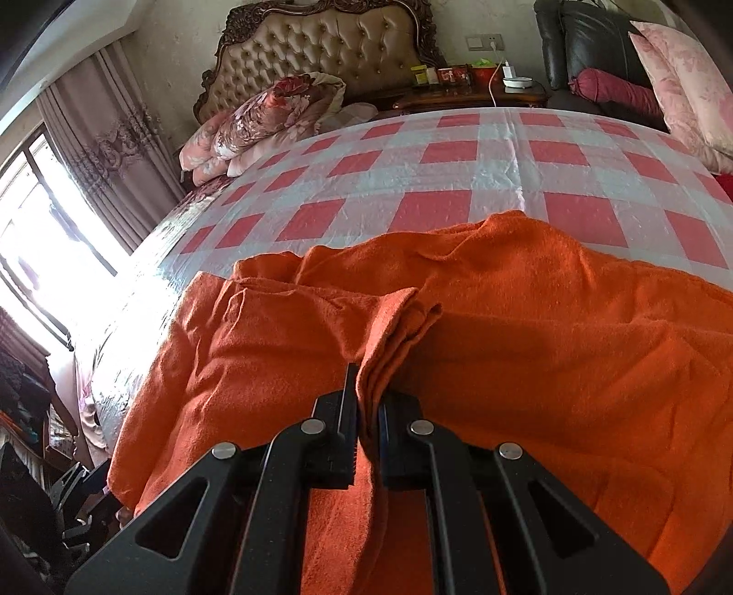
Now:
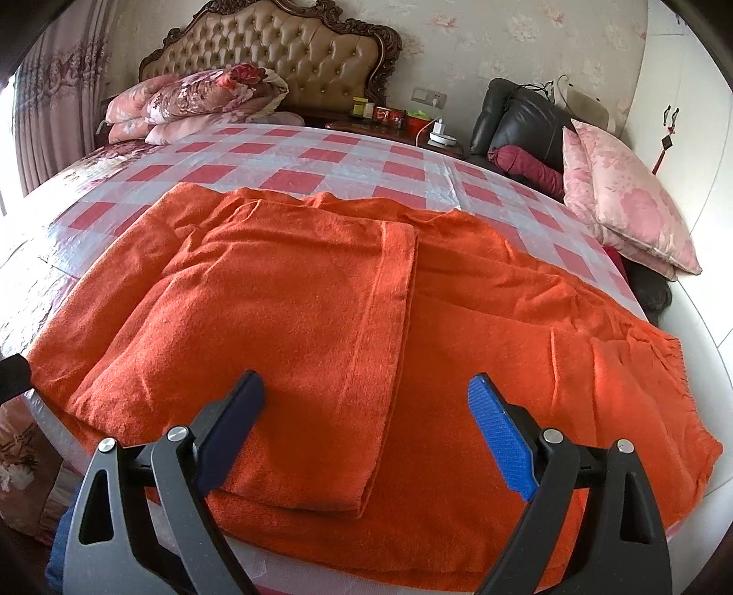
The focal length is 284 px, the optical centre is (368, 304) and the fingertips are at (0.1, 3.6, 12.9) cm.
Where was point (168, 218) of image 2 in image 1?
[183, 319]
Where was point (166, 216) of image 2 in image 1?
[181, 316]
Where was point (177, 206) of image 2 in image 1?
[187, 303]
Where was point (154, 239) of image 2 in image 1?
[172, 352]
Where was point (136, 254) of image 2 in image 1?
[162, 371]
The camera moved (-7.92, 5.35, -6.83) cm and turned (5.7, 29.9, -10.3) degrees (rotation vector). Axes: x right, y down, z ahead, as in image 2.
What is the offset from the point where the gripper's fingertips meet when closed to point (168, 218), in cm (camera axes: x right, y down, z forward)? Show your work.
In image 1: (183, 319)
Lens distortion: large, but it has little effect on this depth
Corrected for the turn = (183, 319) rotated by (-5.7, -29.9, 10.3) degrees = (-194, 290)
Parallax in x = -194 - 168 = -362 px
Pixels from centre = -194 - 368 = -562 px
Depth = (focal length * move right - pixels from centre * move ahead) / parallax = (284 * (-7.92) - (-562) * (-6.83)) / (-362) = (-2249.28 - 3838.46) / (-362) = -6087.74 / (-362) = 16.8 cm
Right of the camera ≈ -15.1 cm
Down from the camera ≈ -6.5 cm
Offset = (right, down, depth) - fingertips = (-15.1, -6.5, 16.8) - (0.1, 3.6, 12.9) = (-15.2, -10.1, 3.9) cm
Between the fingers? no
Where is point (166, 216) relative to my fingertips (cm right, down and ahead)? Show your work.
In image 1: (181, 316)
Lens distortion: large, but it has little effect on this depth
Corrected for the turn = (181, 316) rotated by (-5.7, -29.9, 10.3) degrees = (-199, 283)
Parallax in x = -199 - 166 = -365 px
Pixels from centre = -199 - 368 = -567 px
Depth = (focal length * move right - pixels from centre * move ahead) / parallax = (284 * (-7.92) - (-567) * (-6.83)) / (-365) = (-2249.28 - 3872.61) / (-365) = -6121.89 / (-365) = 16.8 cm
Right of the camera ≈ -15.4 cm
Down from the camera ≈ -6.8 cm
Offset = (right, down, depth) - fingertips = (-15.4, -6.8, 16.8) - (0.1, 3.6, 12.9) = (-15.5, -10.4, 3.9) cm
Between the fingers? no
